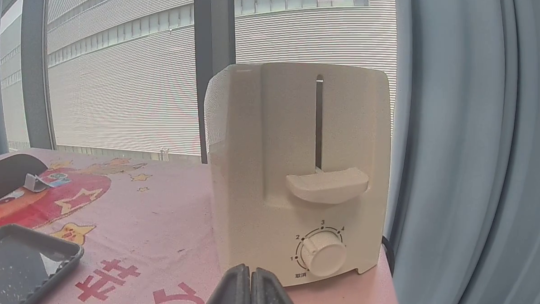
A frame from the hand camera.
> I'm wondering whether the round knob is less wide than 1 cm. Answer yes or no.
no
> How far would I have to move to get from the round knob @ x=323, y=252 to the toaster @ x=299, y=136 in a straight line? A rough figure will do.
7 cm
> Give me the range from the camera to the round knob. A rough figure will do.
13 cm
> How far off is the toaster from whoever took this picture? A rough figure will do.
13 cm
